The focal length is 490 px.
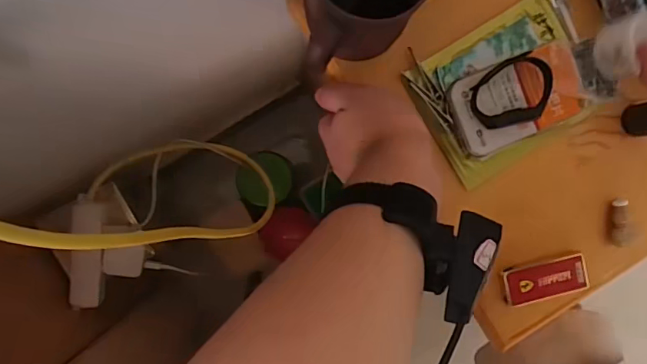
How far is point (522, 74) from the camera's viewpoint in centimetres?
39.7

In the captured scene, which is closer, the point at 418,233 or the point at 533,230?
the point at 418,233

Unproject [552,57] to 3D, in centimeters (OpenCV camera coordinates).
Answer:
(18.8, -10.1, 39.3)

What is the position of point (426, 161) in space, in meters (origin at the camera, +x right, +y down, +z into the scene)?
(0.079, -0.015, 0.366)

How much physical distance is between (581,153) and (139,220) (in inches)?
18.83

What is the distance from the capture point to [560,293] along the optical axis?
1.357 feet

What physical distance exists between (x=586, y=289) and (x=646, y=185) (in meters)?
0.110

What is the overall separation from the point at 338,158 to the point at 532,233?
0.184 meters

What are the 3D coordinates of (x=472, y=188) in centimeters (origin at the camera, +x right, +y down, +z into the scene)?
(12.9, 0.6, 41.2)

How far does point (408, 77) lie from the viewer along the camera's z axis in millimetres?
409

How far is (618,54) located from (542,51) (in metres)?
0.075

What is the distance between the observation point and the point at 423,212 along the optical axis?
310 mm

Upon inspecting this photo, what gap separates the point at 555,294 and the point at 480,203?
0.106 meters

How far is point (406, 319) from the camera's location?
272 millimetres

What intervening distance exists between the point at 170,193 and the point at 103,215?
21.7 cm

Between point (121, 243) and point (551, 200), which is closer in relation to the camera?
point (121, 243)

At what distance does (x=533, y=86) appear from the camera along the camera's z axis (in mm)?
396

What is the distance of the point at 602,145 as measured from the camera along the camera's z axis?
42.2 centimetres

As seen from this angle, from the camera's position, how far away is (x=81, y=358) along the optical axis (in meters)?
0.530

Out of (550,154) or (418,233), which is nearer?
(418,233)

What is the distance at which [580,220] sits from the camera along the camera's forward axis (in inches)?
16.53
